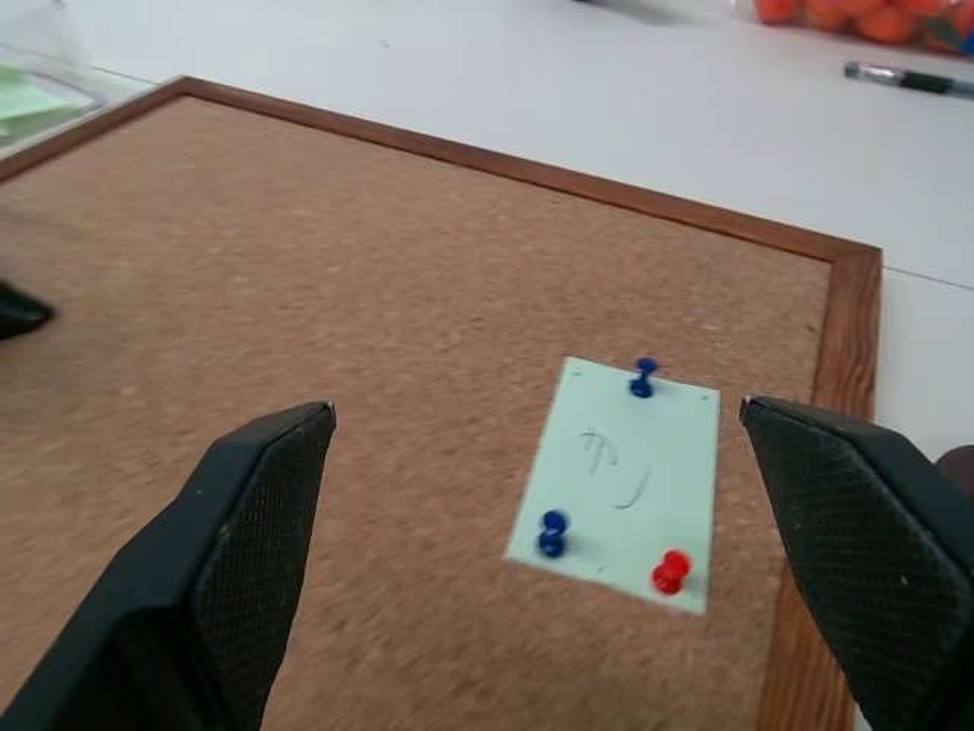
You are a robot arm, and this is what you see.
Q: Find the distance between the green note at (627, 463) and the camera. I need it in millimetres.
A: 178 millimetres
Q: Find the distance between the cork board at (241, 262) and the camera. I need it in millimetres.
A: 243 millimetres
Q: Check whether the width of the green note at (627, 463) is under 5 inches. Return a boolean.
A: true
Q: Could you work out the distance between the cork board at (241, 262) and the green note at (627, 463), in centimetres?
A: 17.1 centimetres
